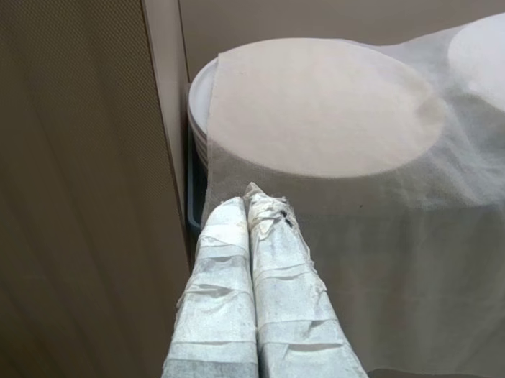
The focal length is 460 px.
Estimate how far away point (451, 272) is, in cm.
41.9
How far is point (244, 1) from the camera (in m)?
0.57
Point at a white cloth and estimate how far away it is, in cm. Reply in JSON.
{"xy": [490, 247], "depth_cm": 40.2}
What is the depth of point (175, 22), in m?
0.40
